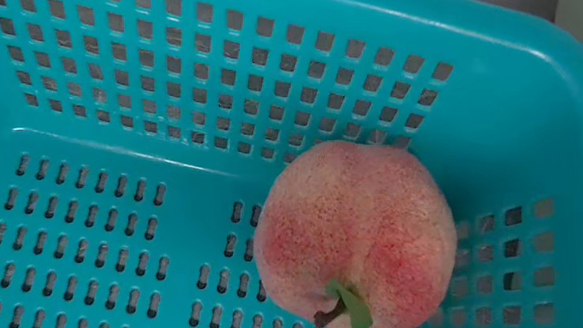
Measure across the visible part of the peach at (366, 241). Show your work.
Real span ≈ 7.2 cm
Edge pixels: (271, 188), (448, 287)
Span in the image = √((448 - 271)² + (287 - 188)²) = 203 px
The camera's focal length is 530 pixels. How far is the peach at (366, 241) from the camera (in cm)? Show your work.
Depth = focal length × real span / span in the image = 530 × 7.2 / 203 = 18.8 cm
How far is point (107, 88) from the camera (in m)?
0.223
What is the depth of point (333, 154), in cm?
20.1
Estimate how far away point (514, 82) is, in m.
0.184
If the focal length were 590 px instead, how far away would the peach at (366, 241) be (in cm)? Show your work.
Depth = focal length × real span / span in the image = 590 × 7.2 / 203 = 20.9 cm
